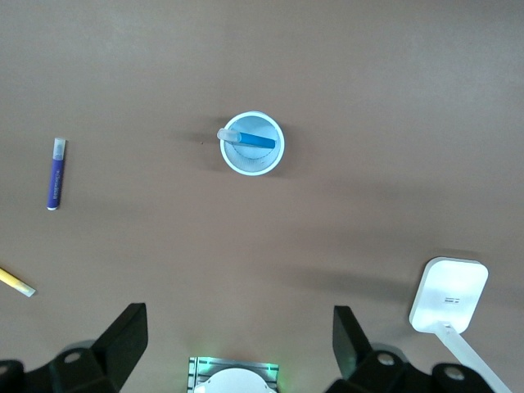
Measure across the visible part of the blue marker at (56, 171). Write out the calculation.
True size ≈ 13.1 cm
Opposite edges: (52, 210), (60, 138)
Size in the image = sqrt((60 - 52)^2 + (210 - 138)^2) = 72 px
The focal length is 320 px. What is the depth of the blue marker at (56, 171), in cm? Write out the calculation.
Distance = focal length * true size / size in the image = 320 * 13.1 / 72 = 58.2 cm
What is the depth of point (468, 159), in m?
0.55
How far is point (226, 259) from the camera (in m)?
0.61
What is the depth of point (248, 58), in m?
0.50
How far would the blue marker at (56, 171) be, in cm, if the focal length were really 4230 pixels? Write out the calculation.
Distance = focal length * true size / size in the image = 4230 * 13.1 / 72 = 769.6 cm
